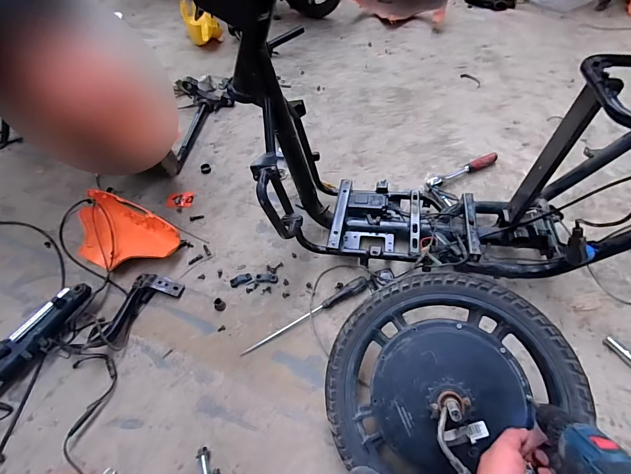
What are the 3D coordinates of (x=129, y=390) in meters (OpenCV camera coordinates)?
(-0.354, 0.292, 0.668)

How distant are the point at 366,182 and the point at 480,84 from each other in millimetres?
654

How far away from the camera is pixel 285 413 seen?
63.9cm

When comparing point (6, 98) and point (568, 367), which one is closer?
point (568, 367)

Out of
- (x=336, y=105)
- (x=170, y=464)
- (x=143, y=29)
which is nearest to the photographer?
(x=170, y=464)

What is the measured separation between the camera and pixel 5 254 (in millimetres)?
883

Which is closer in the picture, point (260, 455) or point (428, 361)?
point (428, 361)

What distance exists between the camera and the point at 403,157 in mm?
1040

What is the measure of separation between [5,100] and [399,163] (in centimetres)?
90.9

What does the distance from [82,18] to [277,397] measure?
0.807 meters

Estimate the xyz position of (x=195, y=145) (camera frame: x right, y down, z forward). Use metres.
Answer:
(-0.385, -0.294, 1.123)

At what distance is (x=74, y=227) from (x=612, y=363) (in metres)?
1.255

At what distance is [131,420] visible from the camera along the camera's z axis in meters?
0.628

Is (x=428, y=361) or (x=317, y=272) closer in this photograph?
(x=428, y=361)

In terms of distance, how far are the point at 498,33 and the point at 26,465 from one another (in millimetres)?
1967

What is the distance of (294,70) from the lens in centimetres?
137.5

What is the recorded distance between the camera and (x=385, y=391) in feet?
1.802

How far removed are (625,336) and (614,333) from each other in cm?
2.0

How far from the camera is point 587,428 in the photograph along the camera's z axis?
0.374 m

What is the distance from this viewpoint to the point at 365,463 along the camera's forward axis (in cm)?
53.1

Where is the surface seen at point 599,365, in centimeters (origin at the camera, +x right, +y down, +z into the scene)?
(54.2, 24.5, 66.8)

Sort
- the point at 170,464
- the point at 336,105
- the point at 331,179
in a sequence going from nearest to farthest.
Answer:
the point at 170,464
the point at 331,179
the point at 336,105

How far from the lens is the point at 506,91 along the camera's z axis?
121.6 centimetres
